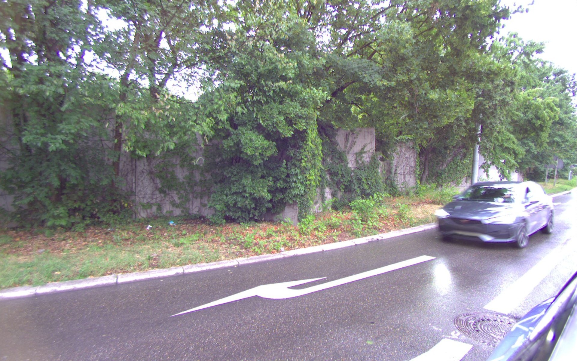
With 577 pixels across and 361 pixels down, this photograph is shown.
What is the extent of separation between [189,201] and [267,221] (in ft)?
9.42

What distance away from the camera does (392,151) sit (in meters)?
15.6

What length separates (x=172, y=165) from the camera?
9336 millimetres

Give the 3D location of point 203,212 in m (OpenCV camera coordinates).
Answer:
(-2.69, 1.13, 9.86)

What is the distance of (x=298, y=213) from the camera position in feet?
26.9

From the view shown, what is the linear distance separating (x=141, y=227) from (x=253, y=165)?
3205mm

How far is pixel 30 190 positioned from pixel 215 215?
390 centimetres

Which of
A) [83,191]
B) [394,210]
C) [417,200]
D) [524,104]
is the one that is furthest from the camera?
[524,104]

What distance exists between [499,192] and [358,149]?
4.89 m

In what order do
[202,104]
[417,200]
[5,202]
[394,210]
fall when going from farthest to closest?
[417,200]
[394,210]
[5,202]
[202,104]

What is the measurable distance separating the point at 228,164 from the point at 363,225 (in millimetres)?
4058

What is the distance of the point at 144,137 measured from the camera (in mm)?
7862

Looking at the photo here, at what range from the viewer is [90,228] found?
7.23m

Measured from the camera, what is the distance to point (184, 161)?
31.4 feet

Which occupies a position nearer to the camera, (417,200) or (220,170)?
(220,170)

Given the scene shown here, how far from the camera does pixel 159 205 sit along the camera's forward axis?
30.0 feet

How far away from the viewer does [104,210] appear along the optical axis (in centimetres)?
767

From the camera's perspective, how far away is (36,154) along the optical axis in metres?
6.63

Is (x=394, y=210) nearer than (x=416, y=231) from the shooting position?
No

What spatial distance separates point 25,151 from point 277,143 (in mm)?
5997

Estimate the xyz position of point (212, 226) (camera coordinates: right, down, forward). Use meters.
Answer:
(-1.91, 1.24, 7.87)

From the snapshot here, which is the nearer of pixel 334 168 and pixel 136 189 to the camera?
pixel 136 189

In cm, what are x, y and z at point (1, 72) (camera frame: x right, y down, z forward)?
(-446, -159, 471)
